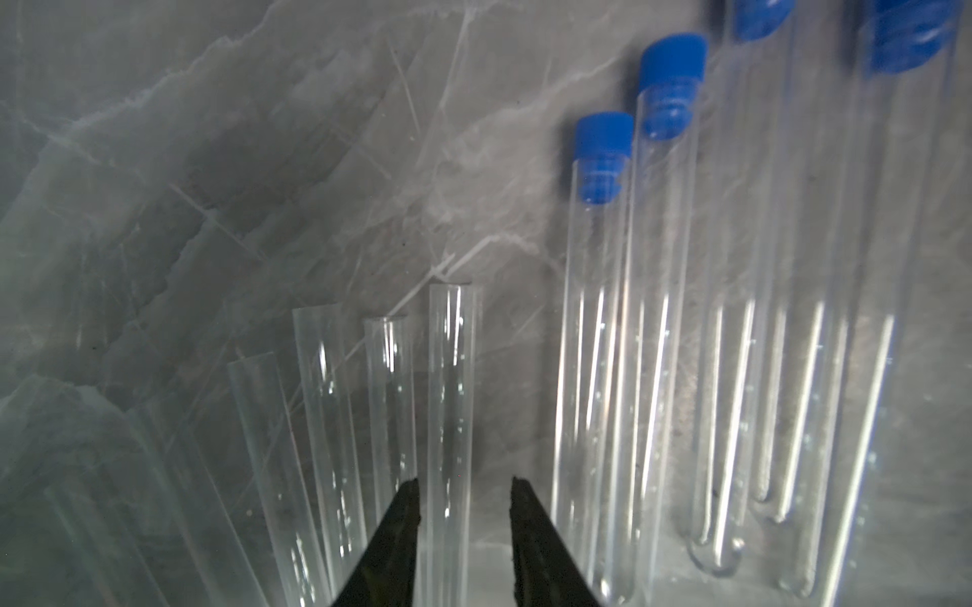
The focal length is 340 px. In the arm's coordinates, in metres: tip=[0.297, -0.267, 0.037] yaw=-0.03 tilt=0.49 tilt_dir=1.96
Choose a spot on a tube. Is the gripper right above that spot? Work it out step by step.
Tube: pixel (254, 378)
Going straight down, the gripper lands at: (489, 457)
Offset right in the image ≈ -0.093 m
Offset up in the image ≈ 0.022 m
Image right, in the arm's axes = (cos(yaw), sin(yaw)) = (cos(-0.03), sin(-0.03)) = (1.000, -0.030)
Image up, in the arm's axes = (-sin(yaw), cos(yaw)) = (0.030, 1.000)
Move = offset right × image right + offset up × image up = -0.093 × (1.000, -0.030) + 0.022 × (0.030, 1.000) = (-0.092, 0.025) m
Goal = tip + move = (0.297, -0.267) + (-0.092, 0.025) = (0.205, -0.242) m
Length of the move = √((-0.092)² + 0.025²) = 0.095 m
Lined up (within 0.02 m)? 0.095 ≥ 0.02, so no
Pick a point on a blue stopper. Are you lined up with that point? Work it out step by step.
Blue stopper: pixel (673, 59)
Going straight down, the gripper lands at: (489, 457)
Offset right in the image ≈ 0.051 m
Offset up in the image ≈ 0.110 m
Image right, in the arm's axes = (cos(yaw), sin(yaw)) = (cos(-0.03), sin(-0.03)) = (1.000, -0.030)
Image up, in the arm's axes = (-sin(yaw), cos(yaw)) = (0.030, 1.000)
Move = offset right × image right + offset up × image up = 0.051 × (1.000, -0.030) + 0.110 × (0.030, 1.000) = (0.054, 0.108) m
Goal = tip + move = (0.297, -0.267) + (0.054, 0.108) = (0.351, -0.159) m
Length of the move = √(0.054² + 0.108²) = 0.121 m
Lined up (within 0.02 m)? 0.121 ≥ 0.02, so no
